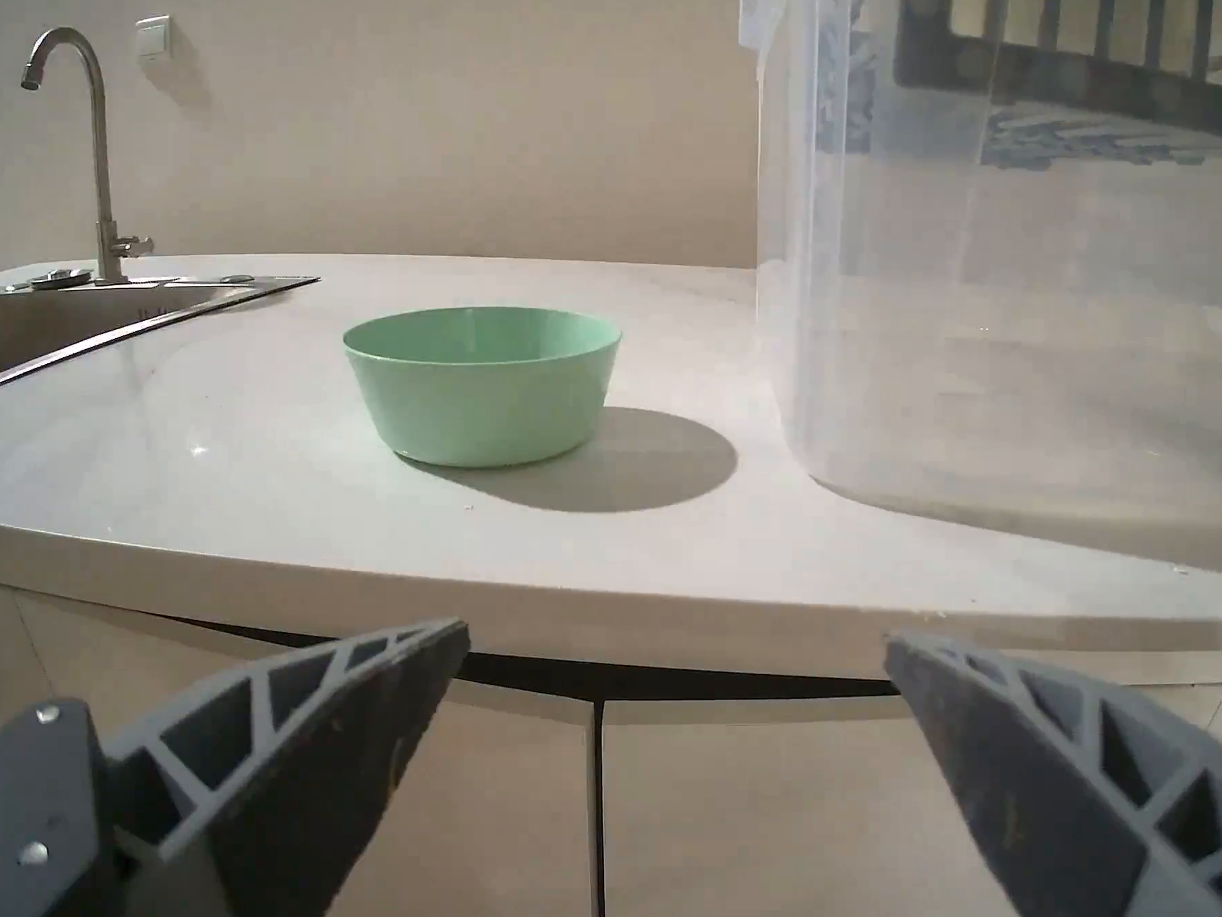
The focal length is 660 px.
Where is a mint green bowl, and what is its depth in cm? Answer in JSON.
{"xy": [482, 381], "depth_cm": 23.6}
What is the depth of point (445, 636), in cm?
10.4
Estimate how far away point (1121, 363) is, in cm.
22.1
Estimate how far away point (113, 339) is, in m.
0.448
